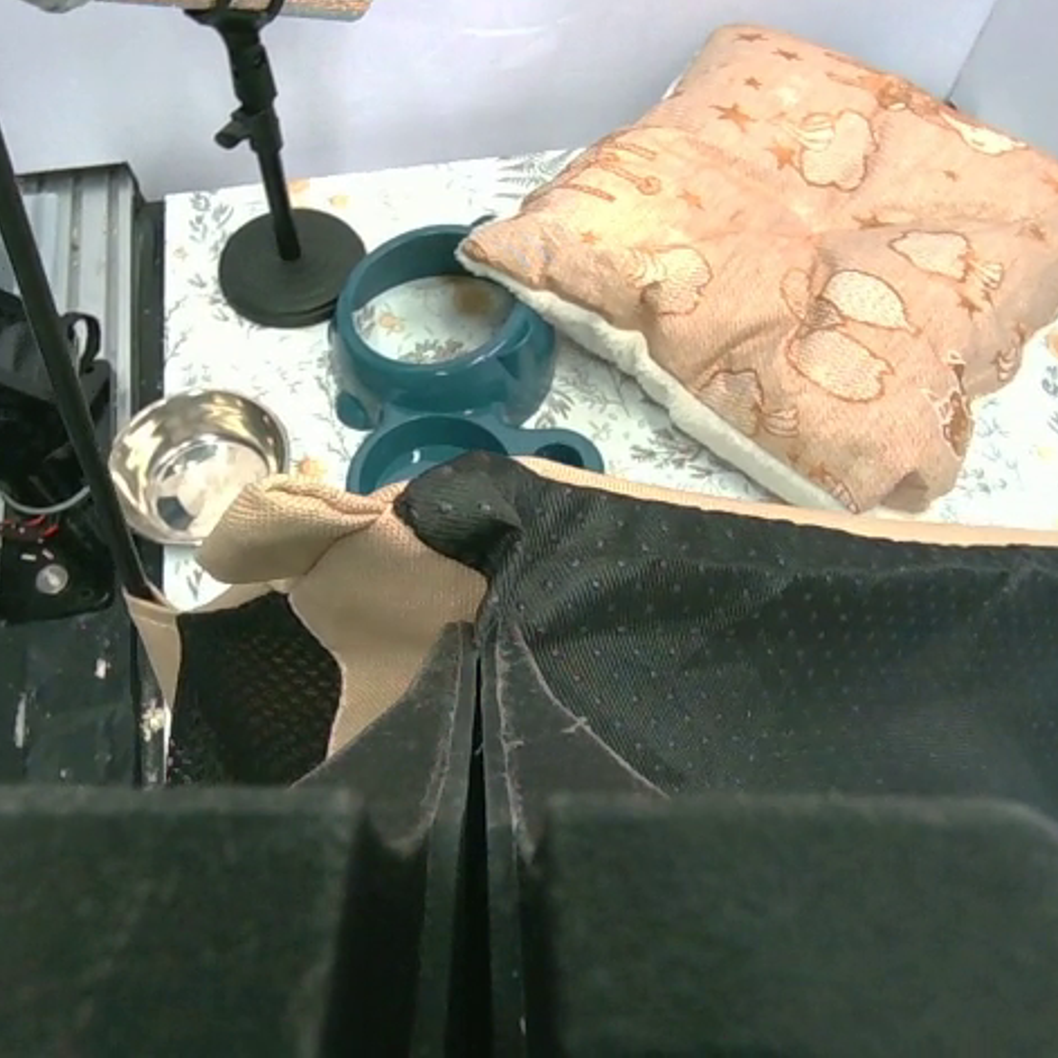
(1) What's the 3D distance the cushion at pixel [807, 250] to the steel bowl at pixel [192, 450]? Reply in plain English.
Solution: Close to 43 cm.
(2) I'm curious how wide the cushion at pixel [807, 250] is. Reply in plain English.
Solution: 30 cm wide.
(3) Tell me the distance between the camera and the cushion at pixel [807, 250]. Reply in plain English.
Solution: About 58 cm from the camera.
